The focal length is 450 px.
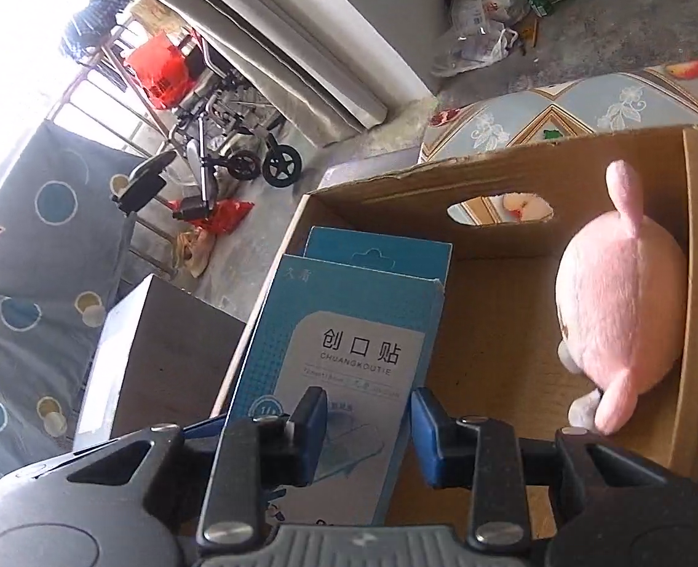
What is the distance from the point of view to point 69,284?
1.875 metres

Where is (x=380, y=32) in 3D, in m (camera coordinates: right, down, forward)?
(0.087, -0.738, 1.214)

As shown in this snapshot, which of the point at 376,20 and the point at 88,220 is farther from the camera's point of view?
the point at 88,220

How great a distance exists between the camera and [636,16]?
941 mm

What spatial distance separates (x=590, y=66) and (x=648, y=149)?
3.456 ft

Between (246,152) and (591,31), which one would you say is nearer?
(591,31)

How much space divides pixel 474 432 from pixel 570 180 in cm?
21.0

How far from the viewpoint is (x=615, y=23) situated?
0.989m

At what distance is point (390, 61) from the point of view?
1.310 metres

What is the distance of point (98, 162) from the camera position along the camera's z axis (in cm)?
191.6

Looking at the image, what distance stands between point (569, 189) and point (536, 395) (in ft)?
0.451

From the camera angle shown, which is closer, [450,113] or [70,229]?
[450,113]

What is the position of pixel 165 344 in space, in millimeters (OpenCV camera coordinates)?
(-488, 161, 1156)

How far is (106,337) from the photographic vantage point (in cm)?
134.3

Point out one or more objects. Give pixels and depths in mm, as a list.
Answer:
- patterned table [634, 95]: 335 mm
- pink plush toy [625, 309]: 191 mm

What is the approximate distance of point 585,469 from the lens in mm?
66

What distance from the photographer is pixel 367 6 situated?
1174 mm

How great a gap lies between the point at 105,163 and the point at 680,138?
7.410 ft
